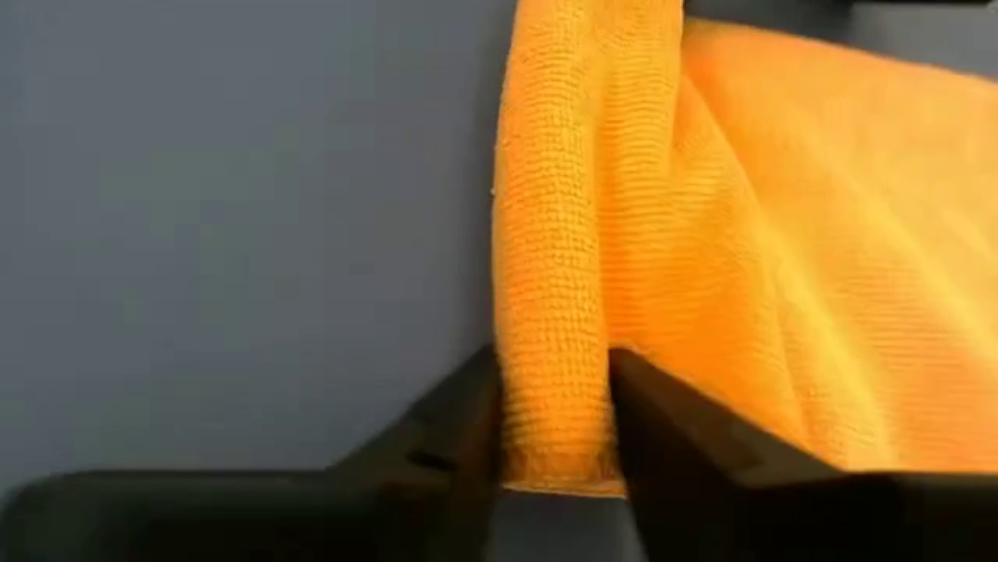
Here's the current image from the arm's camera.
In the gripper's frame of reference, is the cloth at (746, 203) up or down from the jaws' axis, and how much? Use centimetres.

up: 3 cm

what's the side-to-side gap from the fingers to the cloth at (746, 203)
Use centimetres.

right: 5 cm

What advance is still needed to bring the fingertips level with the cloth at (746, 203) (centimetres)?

approx. 3 cm

